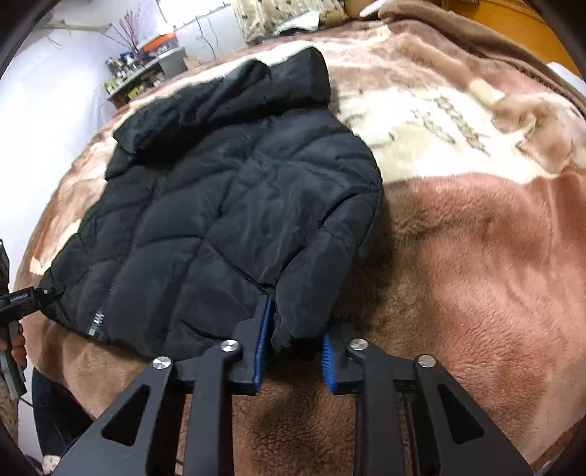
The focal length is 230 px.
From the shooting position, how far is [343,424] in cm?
9.6

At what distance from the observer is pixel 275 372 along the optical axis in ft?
0.411

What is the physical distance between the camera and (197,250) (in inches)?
6.57

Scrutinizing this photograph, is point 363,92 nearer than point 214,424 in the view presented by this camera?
No

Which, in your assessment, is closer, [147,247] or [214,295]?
[214,295]

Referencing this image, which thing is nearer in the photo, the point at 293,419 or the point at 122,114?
the point at 293,419

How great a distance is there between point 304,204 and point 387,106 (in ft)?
0.802

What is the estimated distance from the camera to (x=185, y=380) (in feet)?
0.205

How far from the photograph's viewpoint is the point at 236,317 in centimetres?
13.2

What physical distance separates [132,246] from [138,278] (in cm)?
6.4

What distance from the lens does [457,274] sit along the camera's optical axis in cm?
13.2

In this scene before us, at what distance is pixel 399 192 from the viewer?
0.170 m

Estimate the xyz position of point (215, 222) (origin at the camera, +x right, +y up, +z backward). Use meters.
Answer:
(-0.062, 0.021, -0.176)

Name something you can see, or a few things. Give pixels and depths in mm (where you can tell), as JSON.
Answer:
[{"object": "whole bed", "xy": [476, 256], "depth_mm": 132}, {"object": "cluttered shelf", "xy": [147, 70]}]

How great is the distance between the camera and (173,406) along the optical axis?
2.11 inches

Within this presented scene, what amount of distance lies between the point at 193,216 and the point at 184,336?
104 mm

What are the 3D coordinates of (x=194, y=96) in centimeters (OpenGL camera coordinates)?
(-14.9, 23.4, -26.7)

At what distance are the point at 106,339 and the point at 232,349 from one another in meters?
0.171
